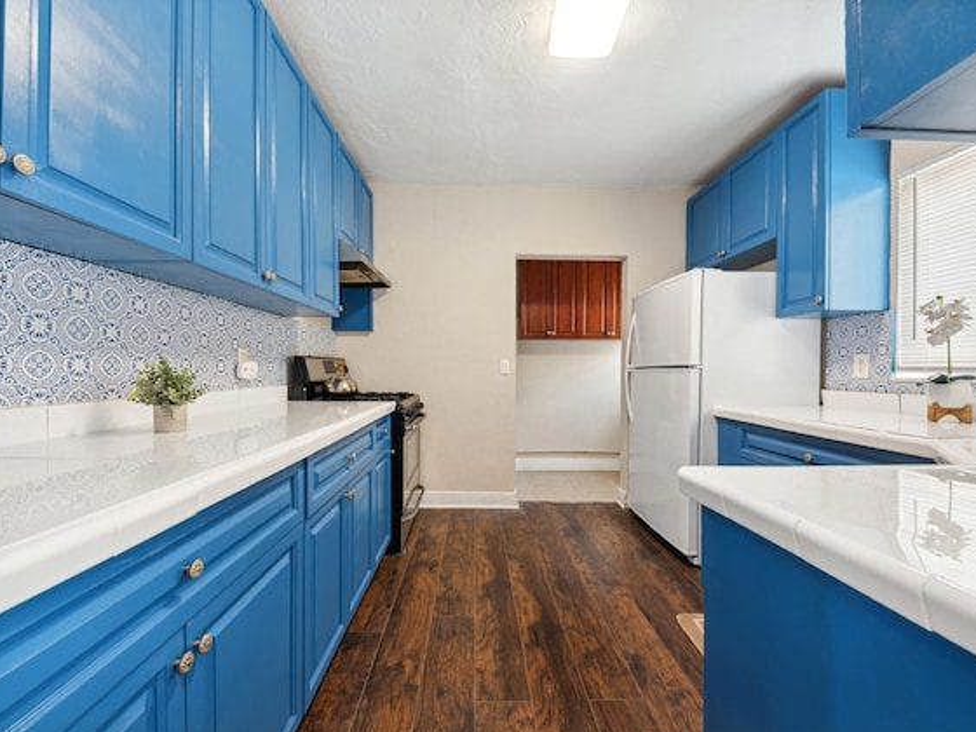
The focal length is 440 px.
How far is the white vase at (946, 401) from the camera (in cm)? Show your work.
Opposite edges: (925, 399), (973, 399)
Physical span ≈ 17.4 cm
Span in the image = 973 - 925 = 48 px
Distance from the camera = focal length × physical span / span in the image = 440 × 17.4 / 48 = 159.5 cm
